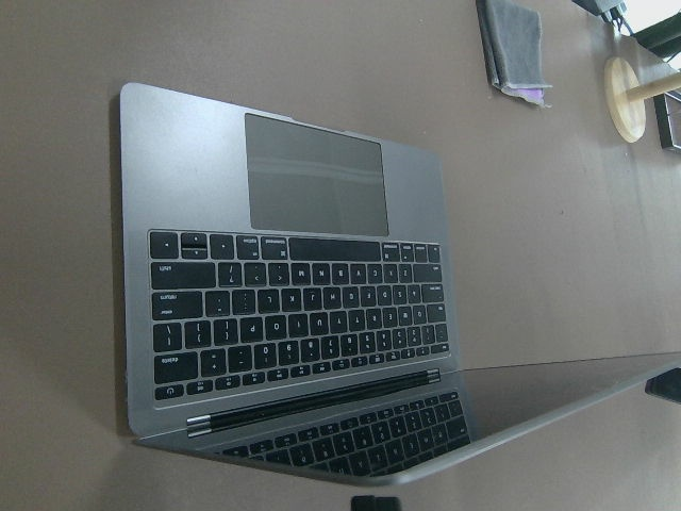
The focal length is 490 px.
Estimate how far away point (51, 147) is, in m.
0.281
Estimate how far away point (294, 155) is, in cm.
37.9
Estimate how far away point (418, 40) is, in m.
0.514
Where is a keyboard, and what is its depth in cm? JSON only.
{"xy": [251, 311], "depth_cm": 33.7}
